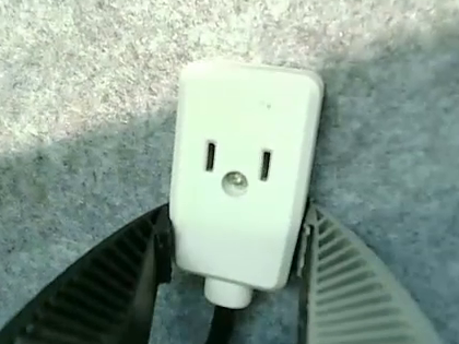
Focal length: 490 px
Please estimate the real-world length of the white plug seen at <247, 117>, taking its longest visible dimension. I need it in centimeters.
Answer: 6.0 centimeters
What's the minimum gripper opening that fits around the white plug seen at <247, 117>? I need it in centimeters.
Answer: 3.3 centimeters
